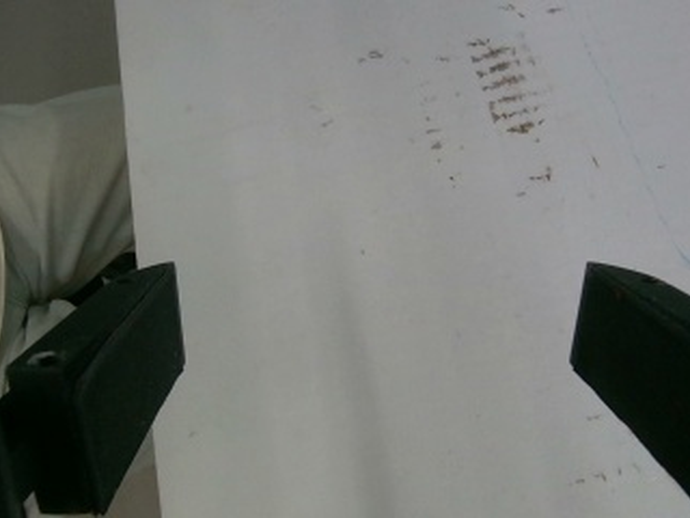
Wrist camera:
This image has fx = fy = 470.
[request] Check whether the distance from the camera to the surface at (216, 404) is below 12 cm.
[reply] no
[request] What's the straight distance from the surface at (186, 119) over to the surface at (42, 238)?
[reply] roughly 23.0 cm
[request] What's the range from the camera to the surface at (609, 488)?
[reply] roughly 23.2 cm
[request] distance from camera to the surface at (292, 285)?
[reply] roughly 25.9 cm
